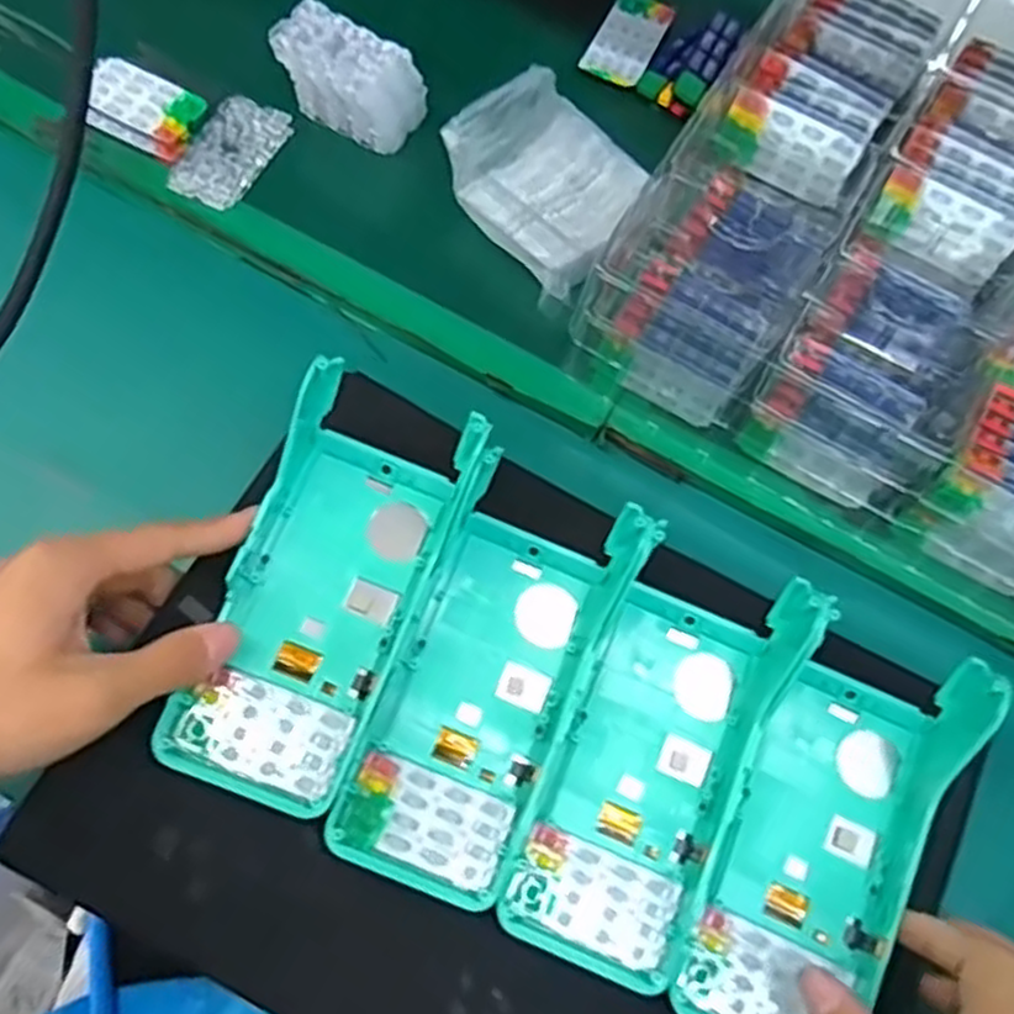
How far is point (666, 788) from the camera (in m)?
0.32
